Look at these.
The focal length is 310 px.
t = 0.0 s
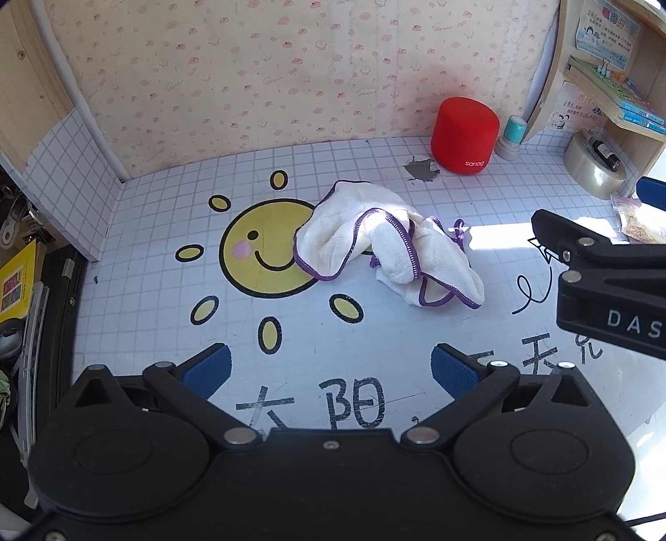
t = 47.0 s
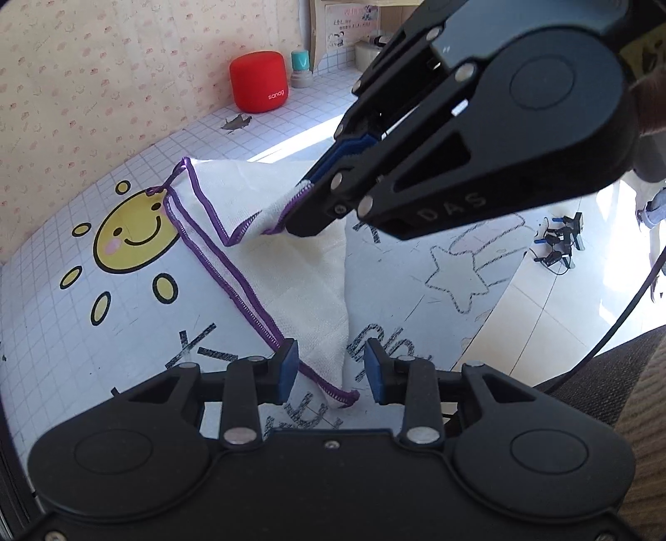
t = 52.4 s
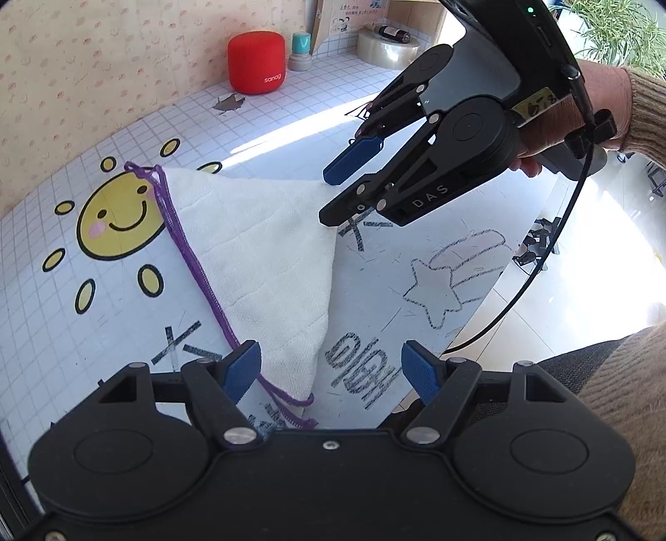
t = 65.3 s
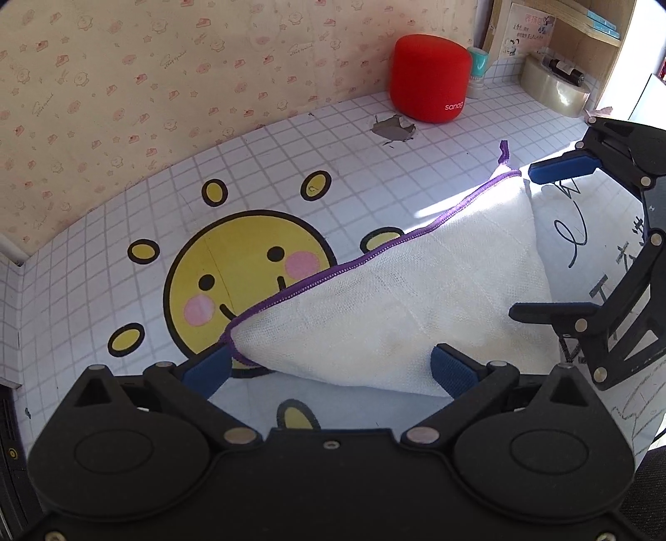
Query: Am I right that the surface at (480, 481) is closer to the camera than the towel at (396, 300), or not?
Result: yep
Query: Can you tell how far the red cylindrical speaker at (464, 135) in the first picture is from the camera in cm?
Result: about 29.9cm
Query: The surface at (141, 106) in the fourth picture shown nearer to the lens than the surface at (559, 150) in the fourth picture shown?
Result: yep
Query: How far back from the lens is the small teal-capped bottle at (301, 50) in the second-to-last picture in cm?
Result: about 37.8cm
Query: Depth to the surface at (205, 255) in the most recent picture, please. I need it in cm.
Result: about 20.3cm
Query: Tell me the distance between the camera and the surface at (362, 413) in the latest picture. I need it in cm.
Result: about 15.3cm
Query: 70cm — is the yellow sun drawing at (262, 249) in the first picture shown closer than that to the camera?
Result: yep
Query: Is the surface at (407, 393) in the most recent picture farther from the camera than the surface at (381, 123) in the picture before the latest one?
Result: nope
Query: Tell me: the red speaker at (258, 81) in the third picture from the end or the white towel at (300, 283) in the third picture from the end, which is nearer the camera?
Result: the white towel
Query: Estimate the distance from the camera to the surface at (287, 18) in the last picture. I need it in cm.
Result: about 18.9cm
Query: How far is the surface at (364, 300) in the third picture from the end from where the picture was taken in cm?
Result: about 22.0cm
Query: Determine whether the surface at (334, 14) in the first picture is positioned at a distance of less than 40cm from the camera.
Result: yep
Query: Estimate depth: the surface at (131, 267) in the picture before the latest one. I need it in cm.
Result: about 22.5cm
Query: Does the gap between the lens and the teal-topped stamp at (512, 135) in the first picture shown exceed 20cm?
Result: yep
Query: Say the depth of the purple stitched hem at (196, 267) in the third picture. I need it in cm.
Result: about 21.7cm
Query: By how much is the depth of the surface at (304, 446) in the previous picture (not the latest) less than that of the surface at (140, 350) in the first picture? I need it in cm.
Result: 19.5cm
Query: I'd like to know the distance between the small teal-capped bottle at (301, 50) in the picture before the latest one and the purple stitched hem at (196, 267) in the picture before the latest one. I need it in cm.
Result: about 37.2cm
